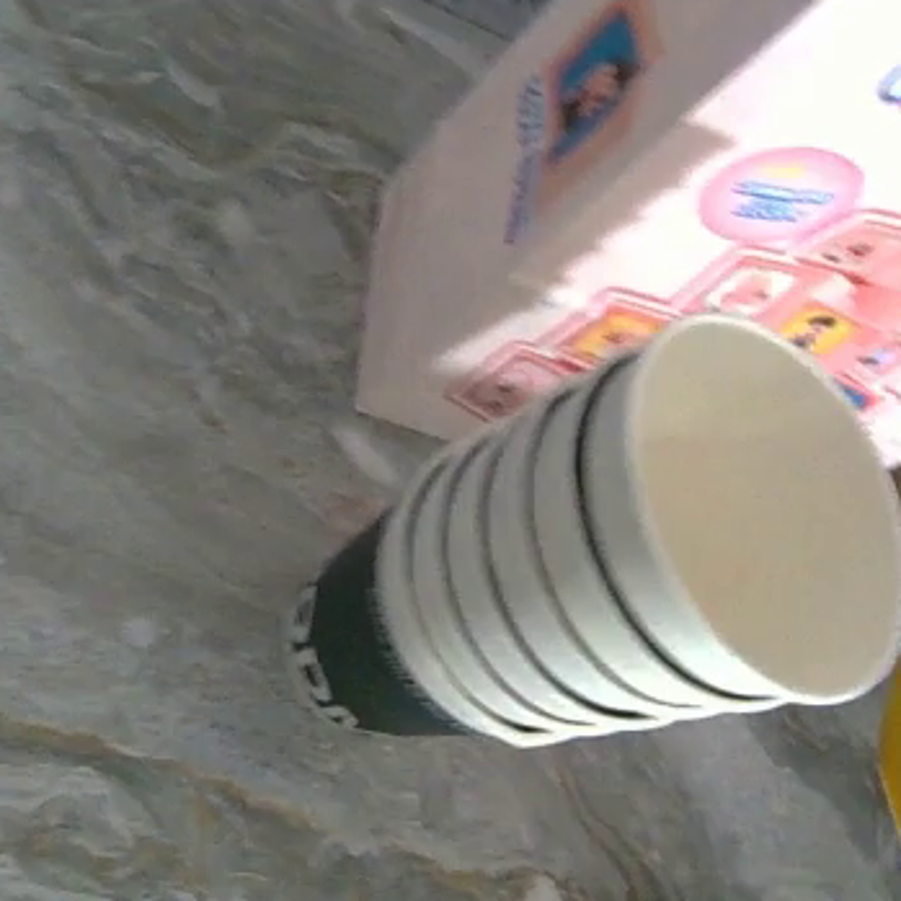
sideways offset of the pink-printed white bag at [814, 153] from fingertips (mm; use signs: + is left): -106
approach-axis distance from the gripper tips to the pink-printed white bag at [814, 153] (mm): 203
